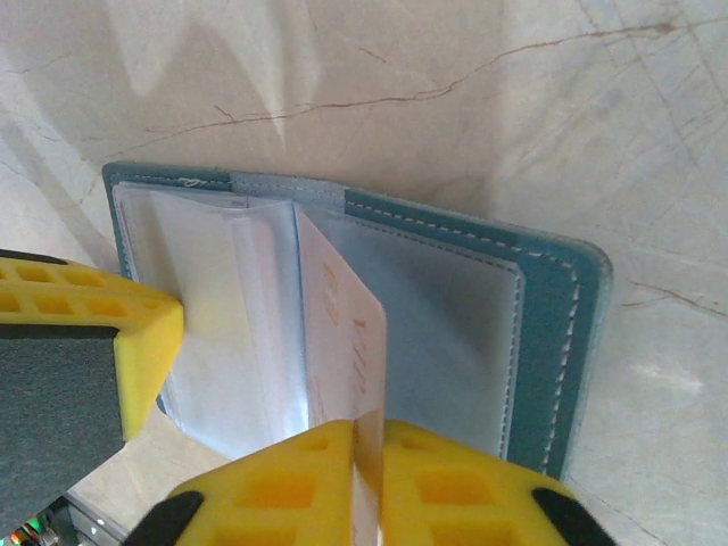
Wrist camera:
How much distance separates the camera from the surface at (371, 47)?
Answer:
9.5 cm
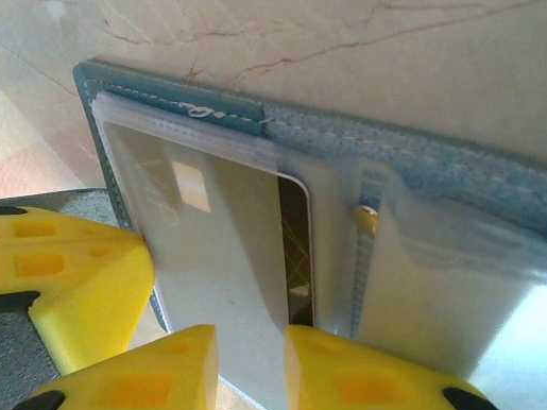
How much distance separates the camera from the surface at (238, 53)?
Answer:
7.0 cm
